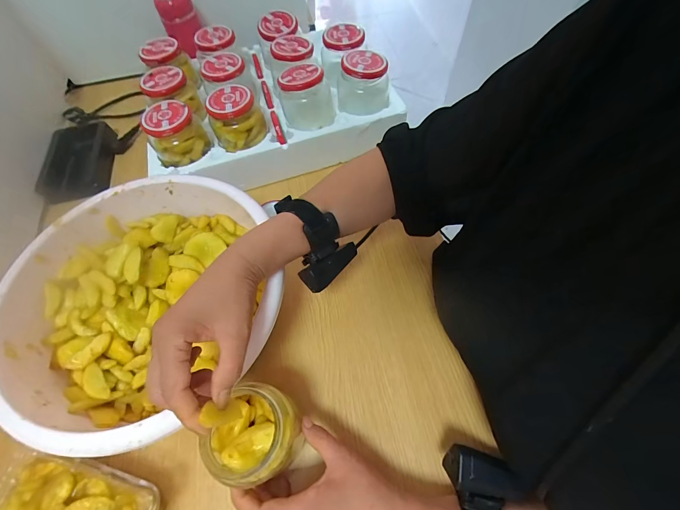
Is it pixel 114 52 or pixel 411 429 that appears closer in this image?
pixel 411 429

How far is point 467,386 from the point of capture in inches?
14.78

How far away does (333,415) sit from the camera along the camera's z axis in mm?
362

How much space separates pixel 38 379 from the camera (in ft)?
1.059

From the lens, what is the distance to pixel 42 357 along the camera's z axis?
0.344 m

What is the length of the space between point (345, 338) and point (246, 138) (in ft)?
1.128

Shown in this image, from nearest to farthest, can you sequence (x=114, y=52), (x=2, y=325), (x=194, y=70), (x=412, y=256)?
(x=2, y=325)
(x=412, y=256)
(x=194, y=70)
(x=114, y=52)

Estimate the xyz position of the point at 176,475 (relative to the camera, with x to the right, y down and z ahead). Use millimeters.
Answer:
(-183, 246, 345)

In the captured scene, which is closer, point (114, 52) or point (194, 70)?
point (194, 70)

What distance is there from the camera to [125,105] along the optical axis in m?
0.652

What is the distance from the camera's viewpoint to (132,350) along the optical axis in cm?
36.7

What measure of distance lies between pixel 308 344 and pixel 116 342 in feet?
0.737

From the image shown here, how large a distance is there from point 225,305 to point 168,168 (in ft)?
1.071

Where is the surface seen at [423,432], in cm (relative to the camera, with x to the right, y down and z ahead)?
(9.5, 20.2, 35.2)

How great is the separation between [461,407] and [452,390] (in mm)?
19

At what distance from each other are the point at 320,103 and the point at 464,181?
0.262 metres

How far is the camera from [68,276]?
0.377 metres

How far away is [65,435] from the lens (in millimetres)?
258

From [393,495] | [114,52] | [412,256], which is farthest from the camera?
[114,52]

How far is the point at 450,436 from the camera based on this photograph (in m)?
0.349

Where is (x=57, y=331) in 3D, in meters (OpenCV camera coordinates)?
(-0.329, 0.089, 0.361)

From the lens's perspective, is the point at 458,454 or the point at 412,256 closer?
the point at 458,454

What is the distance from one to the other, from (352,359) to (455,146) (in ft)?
0.916
